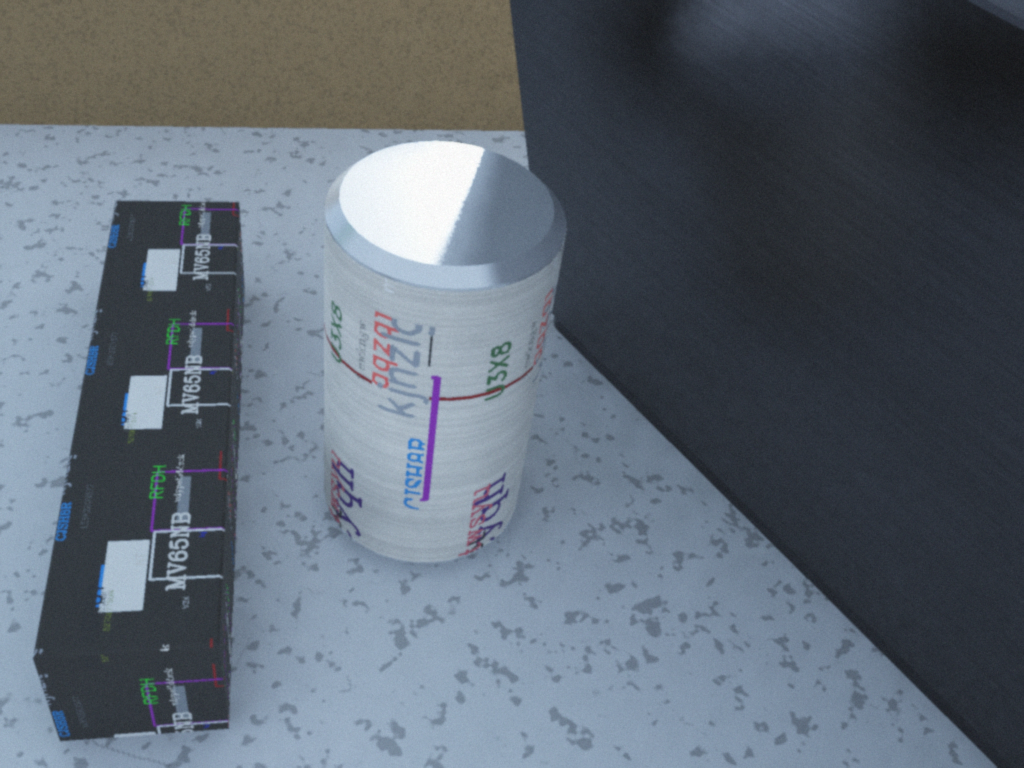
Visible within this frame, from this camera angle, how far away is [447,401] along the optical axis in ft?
1.005

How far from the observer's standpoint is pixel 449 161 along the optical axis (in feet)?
1.028

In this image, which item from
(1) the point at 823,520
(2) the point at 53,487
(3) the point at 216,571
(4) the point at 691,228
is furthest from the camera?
(2) the point at 53,487

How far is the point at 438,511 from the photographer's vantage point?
33.9cm

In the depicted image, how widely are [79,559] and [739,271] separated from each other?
196 millimetres

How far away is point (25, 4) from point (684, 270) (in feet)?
1.065

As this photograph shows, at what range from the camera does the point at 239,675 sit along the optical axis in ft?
1.067

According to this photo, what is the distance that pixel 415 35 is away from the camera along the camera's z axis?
518mm

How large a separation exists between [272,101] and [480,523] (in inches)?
10.72

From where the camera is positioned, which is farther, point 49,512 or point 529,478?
point 529,478

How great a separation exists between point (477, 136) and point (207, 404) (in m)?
0.261

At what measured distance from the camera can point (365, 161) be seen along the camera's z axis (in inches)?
12.13

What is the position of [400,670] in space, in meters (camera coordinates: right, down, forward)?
(-0.033, 0.086, 0.333)

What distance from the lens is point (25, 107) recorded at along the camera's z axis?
510 millimetres

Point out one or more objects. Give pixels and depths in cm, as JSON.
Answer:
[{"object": "can", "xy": [433, 344], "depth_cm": 29.1}]

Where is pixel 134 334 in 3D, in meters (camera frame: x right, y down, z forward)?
(-0.123, -0.016, 0.362)

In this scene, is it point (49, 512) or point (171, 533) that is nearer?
point (171, 533)

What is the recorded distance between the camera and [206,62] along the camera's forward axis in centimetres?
51.0
